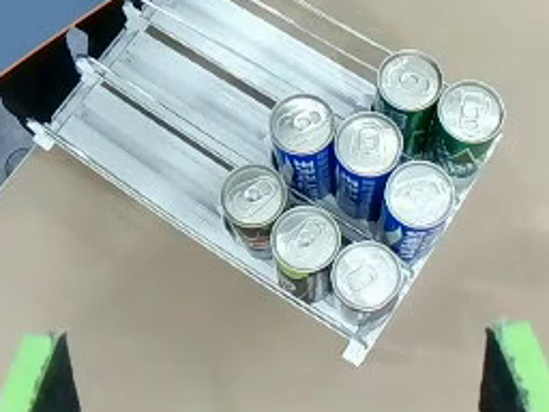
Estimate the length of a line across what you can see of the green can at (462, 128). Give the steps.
Real size ≈ 5.2 cm
Edges: (434, 123), (499, 136)
Apparent size = sqrt((499 - 434)^2 + (136 - 123)^2) = 66 px
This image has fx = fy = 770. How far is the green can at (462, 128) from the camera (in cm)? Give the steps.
Depth = focal length * real size / apparent size = 770 * 5.2 / 66 = 60.7 cm
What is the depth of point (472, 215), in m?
0.689
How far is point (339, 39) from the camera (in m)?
0.764
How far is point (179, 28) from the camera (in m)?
0.775
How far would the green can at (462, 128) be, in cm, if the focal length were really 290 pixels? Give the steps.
Depth = focal length * real size / apparent size = 290 * 5.2 / 66 = 22.8 cm
